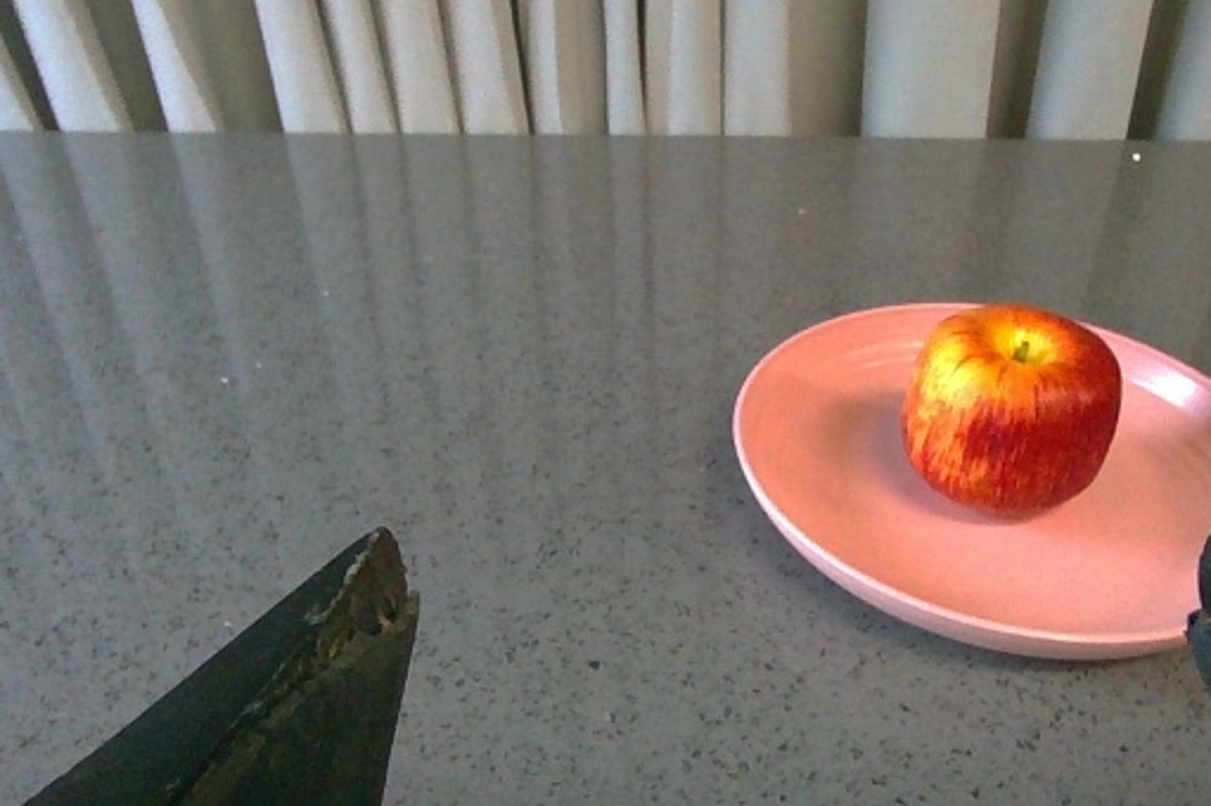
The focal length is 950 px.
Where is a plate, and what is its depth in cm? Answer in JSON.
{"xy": [844, 484], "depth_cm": 34.6}
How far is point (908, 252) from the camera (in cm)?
54.8
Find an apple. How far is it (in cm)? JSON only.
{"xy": [1010, 413], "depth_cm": 29.4}
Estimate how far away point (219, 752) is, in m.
0.07
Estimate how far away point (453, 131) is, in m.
0.75
